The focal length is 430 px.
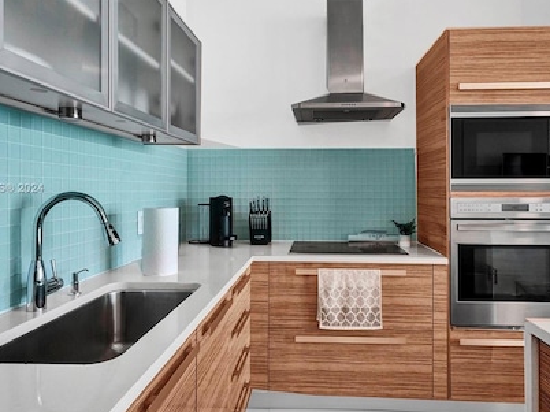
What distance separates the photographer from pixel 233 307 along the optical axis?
1.89 m

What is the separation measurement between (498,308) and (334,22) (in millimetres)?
2012

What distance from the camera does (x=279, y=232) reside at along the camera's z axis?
3072 millimetres

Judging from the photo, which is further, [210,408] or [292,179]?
[292,179]

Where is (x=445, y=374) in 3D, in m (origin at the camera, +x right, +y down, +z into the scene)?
(0.95, 0.93, 2.34)

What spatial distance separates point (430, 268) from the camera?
2.34 meters

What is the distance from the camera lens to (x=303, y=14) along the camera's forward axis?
2972 mm

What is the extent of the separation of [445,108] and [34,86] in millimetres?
1972

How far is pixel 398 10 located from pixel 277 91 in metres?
1.03

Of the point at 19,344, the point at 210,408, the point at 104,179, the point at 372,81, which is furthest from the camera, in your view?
the point at 372,81

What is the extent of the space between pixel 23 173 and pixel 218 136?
5.59 feet

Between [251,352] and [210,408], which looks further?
[251,352]

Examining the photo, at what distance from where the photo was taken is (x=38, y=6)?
0.98 metres

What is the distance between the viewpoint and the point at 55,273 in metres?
1.51

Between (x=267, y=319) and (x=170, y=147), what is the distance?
1.27 m

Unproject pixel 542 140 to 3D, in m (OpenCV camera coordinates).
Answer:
(1.44, -0.35, 2.18)

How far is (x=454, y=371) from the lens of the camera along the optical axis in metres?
2.32

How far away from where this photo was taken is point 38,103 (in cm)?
130

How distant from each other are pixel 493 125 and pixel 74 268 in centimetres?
213

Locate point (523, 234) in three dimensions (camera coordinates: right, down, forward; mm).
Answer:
(1347, 154, 2223)

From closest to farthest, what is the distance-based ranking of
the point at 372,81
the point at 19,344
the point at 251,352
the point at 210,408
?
1. the point at 19,344
2. the point at 210,408
3. the point at 251,352
4. the point at 372,81

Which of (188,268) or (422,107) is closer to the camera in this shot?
(188,268)

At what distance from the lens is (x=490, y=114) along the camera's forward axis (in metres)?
2.20
